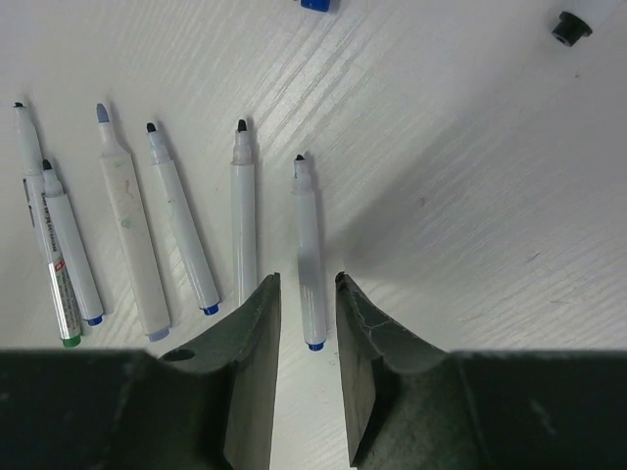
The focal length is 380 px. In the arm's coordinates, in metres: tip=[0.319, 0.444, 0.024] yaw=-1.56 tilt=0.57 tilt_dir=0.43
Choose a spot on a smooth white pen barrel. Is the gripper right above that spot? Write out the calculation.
Smooth white pen barrel: at (242, 166)
Where the gripper would land: (314, 269)
Error right in the picture ≈ -0.027 m
Error up in the picture ≈ 0.042 m
Picture right, in the arm's axes = (cos(yaw), sin(yaw)) = (cos(-1.56), sin(-1.56)) = (0.011, -1.000)
Picture up, in the arm's axes = (-sin(yaw), cos(yaw)) = (1.000, 0.011)
Move = error right * picture right + error up * picture up = -0.027 * (0.011, -1.000) + 0.042 * (1.000, 0.011) = (0.042, 0.027) m
Target = tip + move = (0.319, 0.444) + (0.042, 0.027) = (0.361, 0.471) m
Distance to move = sqrt(0.042^2 + 0.027^2) = 0.050 m
Lined up (within 0.02 m)? 0.050 >= 0.02, so no
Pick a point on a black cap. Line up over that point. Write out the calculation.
Black cap: at (571, 28)
Where the gripper would land: (314, 269)
Error right in the picture ≈ 0.073 m
Error up in the picture ≈ 0.085 m
Picture right, in the arm's axes = (cos(yaw), sin(yaw)) = (cos(-1.56), sin(-1.56)) = (0.011, -1.000)
Picture up, in the arm's axes = (-sin(yaw), cos(yaw)) = (1.000, 0.011)
Move = error right * picture right + error up * picture up = 0.073 * (0.011, -1.000) + 0.085 * (1.000, 0.011) = (0.086, -0.072) m
Target = tip + move = (0.319, 0.444) + (0.086, -0.072) = (0.405, 0.372) m
Distance to move = sqrt(0.086^2 + (-0.072)^2) = 0.112 m
Lined up to begin with (within 0.02 m)? 0.112 >= 0.02, so no
